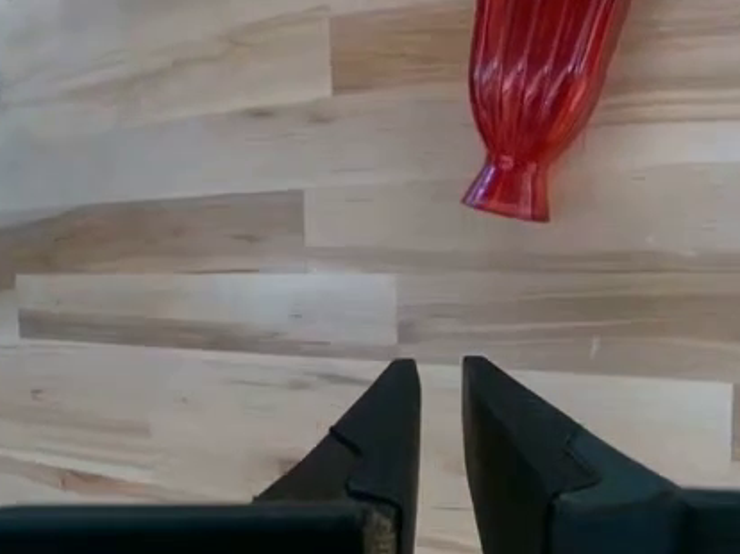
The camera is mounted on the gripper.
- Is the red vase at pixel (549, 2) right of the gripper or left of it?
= right
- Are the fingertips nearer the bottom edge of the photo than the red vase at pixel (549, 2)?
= yes
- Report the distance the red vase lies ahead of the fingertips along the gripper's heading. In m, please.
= 0.127
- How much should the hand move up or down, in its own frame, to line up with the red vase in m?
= up by 0.077
